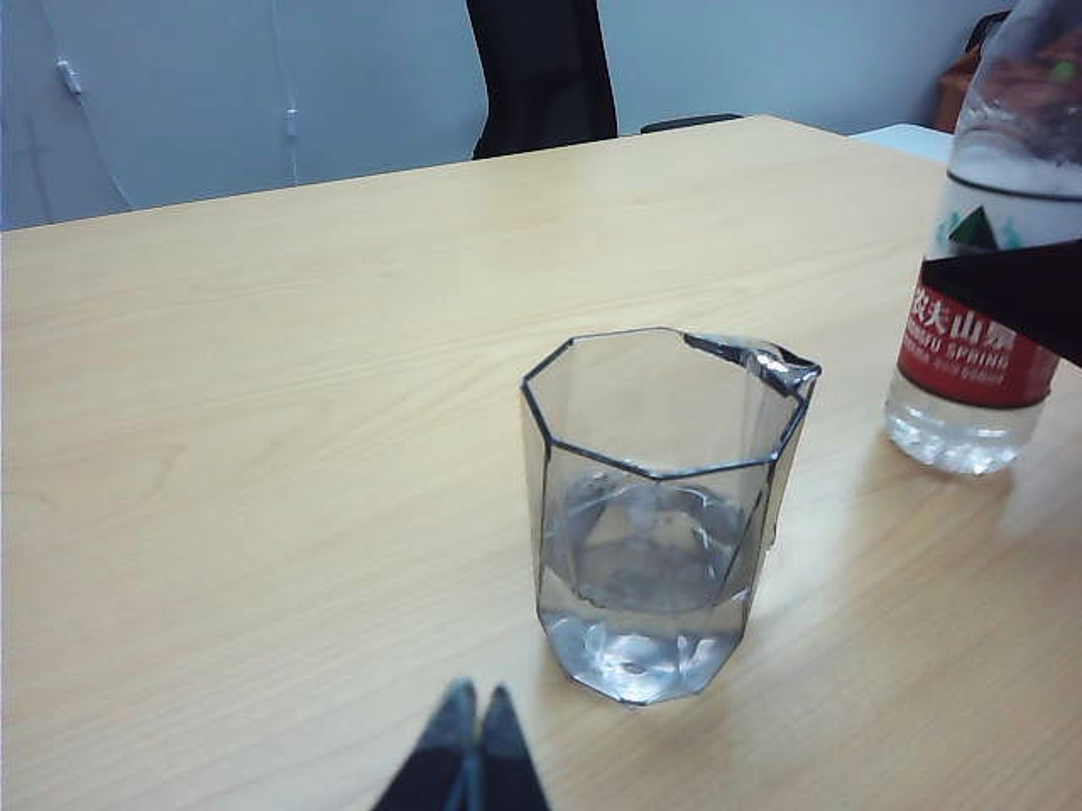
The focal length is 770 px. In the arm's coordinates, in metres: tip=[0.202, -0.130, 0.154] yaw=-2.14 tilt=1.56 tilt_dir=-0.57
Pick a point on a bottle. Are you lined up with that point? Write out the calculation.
Bottle: pixel (971, 381)
Going straight down, the gripper lands: below the picture
Offset right in the picture ≈ 0.179 m
Offset up in the picture ≈ 0.226 m
Picture right, in the arm's axes = (cos(yaw), sin(yaw)) = (cos(-2.14), sin(-2.14)) = (-0.539, -0.842)
Picture up, in the arm's axes = (-sin(yaw), cos(yaw)) = (0.842, -0.539)
Move = offset right · picture right + offset up · picture up = 0.179 · (-0.539, -0.842) + 0.226 · (0.842, -0.539) = (0.094, -0.273) m
Goal = tip + move = (0.202, -0.130) + (0.094, -0.273) = (0.296, -0.403) m
Distance to move = √(0.094² + (-0.273)²) = 0.289 m
Lined up (within 0.02 m)? 0.289 ≥ 0.02, so no
